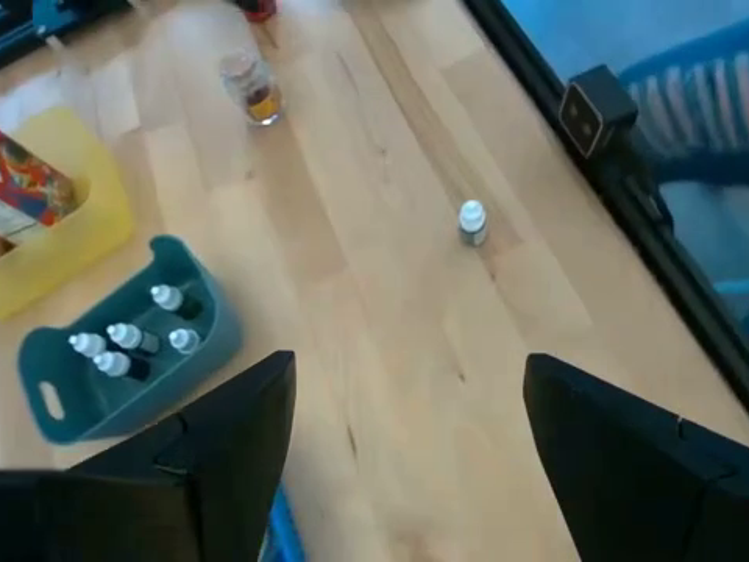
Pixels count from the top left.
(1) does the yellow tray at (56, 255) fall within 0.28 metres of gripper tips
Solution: no
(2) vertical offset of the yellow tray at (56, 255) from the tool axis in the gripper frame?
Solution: down by 0.065 metres
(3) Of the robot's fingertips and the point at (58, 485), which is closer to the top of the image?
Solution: the robot's fingertips
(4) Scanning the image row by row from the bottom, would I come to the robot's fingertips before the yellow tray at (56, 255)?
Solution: yes
